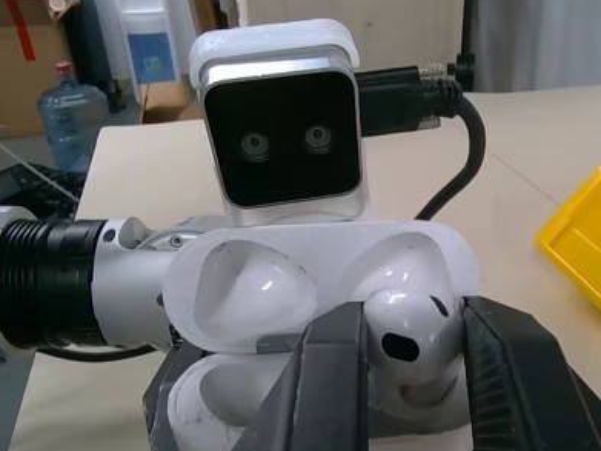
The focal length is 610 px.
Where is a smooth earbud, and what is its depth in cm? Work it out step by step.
Pixel: (400, 337)
Edges: (413, 291), (413, 387)
Apparent size = 387 - 291 = 96 px
True size ≈ 1.5 cm
Depth = focal length * true size / apparent size = 610 * 1.5 / 96 = 9.5 cm
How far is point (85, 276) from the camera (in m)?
0.238
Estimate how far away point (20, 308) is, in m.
0.238
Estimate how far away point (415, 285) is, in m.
0.100
